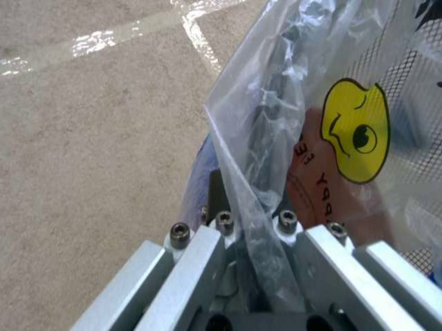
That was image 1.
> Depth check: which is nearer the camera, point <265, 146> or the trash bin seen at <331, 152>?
point <265, 146>
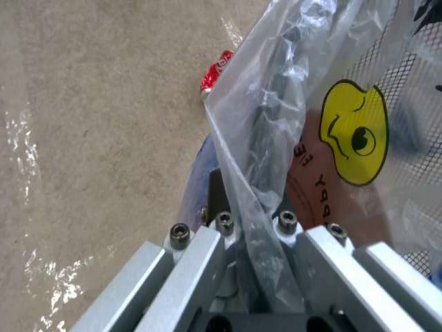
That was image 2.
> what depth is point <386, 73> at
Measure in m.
approximately 0.155 m
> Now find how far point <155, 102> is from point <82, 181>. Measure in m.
approximately 0.199 m
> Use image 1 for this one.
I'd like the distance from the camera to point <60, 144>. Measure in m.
approximately 0.427 m
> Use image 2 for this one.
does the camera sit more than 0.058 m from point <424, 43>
yes
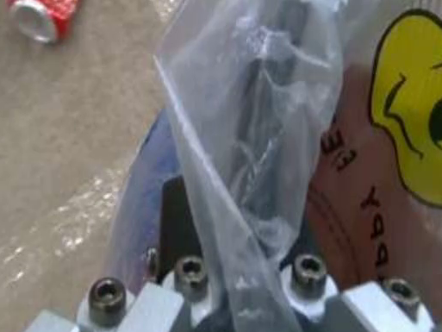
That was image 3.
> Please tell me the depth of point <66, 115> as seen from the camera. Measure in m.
approximately 0.460 m
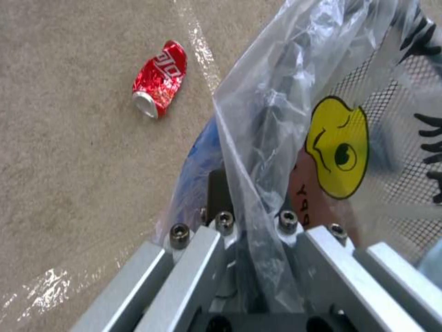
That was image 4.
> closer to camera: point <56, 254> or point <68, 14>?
point <56, 254>
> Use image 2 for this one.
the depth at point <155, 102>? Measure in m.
approximately 0.522 m
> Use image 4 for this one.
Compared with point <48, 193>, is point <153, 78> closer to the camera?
no
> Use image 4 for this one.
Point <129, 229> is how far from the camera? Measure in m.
approximately 0.383 m
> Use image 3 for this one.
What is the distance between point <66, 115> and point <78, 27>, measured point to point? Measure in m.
approximately 0.095 m
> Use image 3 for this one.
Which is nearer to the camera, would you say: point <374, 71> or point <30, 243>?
point <374, 71>
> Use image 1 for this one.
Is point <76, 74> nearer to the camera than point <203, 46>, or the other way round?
point <76, 74>
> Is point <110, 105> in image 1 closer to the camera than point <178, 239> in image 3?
no
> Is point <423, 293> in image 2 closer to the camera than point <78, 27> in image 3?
yes
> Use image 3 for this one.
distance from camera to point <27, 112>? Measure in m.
approximately 0.448 m
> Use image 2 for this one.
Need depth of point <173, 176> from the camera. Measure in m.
approximately 0.471 m
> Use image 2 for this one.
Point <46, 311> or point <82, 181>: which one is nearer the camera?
point <46, 311>
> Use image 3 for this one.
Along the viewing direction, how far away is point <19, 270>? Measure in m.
approximately 0.394 m
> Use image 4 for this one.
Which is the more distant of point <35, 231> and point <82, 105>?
point <82, 105>
